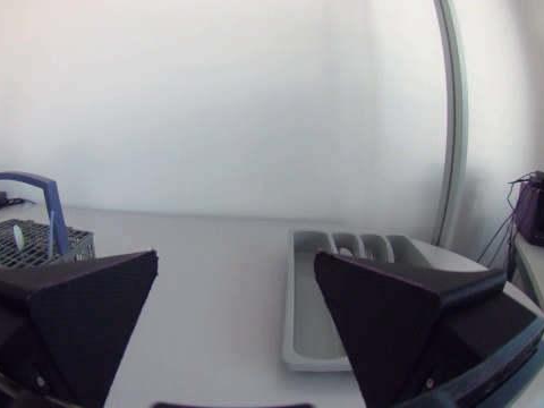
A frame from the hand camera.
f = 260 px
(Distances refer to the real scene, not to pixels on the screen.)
Question: Let me check the distance from the point at column 43, row 134 to the point at column 289, row 210.
Answer: about 1.006 metres

Question: Let me know the depth of the point at column 43, row 134.
Answer: about 0.694 metres

Question: Give me the range from the camera to the point at column 289, row 210.
Answer: about 0.831 metres

Question: Depth to the point at column 424, row 14, please.
Answer: about 0.677 metres

Question: please estimate depth for the point at column 441, row 171
Answer: about 0.837 metres

Question: How far does the point at column 436, row 124 lie from the point of view of this shot?
Answer: about 0.791 metres

Question: Is the point at column 201, row 87 less than 0.5 metres from the camera?
Answer: no

